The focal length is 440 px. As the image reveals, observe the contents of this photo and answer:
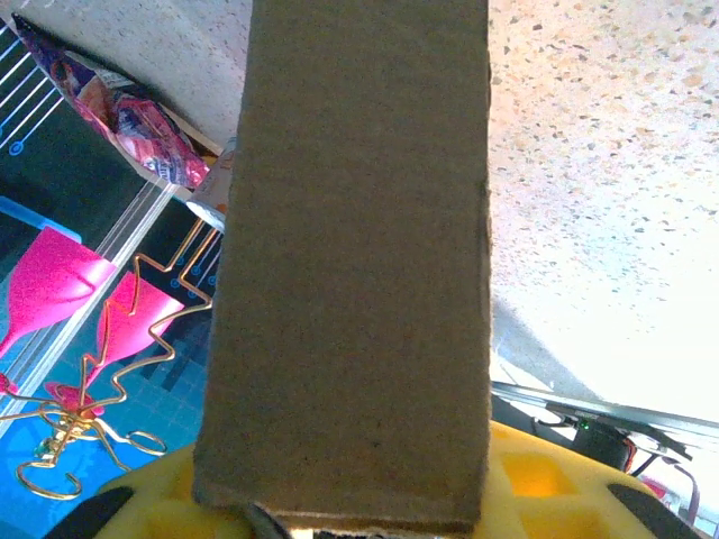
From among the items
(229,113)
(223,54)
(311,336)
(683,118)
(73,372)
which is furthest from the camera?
(73,372)

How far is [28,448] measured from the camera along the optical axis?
73.6 centimetres

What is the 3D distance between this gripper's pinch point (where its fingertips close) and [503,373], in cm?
60.6

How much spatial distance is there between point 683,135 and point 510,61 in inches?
2.36

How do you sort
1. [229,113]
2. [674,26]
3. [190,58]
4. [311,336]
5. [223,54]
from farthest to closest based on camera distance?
[229,113] > [190,58] > [223,54] > [674,26] > [311,336]

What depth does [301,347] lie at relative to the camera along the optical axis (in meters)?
0.063

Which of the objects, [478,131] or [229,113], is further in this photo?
[229,113]

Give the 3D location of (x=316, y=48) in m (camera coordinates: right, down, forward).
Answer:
(-0.007, -0.037, 0.072)

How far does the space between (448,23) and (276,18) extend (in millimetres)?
29

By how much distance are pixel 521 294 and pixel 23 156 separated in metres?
0.559

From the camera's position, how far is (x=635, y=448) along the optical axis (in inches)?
21.56

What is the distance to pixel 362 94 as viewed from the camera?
71 millimetres

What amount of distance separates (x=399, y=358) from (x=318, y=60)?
0.049m

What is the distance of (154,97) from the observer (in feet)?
1.186

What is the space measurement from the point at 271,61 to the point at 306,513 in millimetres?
69

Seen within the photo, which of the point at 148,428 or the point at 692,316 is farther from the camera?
the point at 148,428

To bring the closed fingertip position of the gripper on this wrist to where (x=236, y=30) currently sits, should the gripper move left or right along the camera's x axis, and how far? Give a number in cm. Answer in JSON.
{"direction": "left", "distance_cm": 6.3}

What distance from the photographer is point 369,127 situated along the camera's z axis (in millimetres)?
70

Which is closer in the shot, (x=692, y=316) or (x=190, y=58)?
(x=692, y=316)

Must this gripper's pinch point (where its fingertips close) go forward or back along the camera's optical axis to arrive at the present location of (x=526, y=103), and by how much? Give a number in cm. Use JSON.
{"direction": "forward", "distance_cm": 6.8}

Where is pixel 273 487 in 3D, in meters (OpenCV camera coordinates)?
(-0.012, 0.029, 0.060)

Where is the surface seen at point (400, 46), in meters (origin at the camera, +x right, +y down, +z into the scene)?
(0.006, -0.038, 0.072)

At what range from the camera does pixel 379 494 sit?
2.34 inches

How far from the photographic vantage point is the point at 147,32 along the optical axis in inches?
10.41

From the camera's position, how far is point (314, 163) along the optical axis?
0.068 metres

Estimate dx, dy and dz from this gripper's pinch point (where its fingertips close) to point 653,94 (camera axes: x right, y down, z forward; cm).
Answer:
(8.7, -8.9, 3.8)

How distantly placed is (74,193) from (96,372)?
27.3 cm
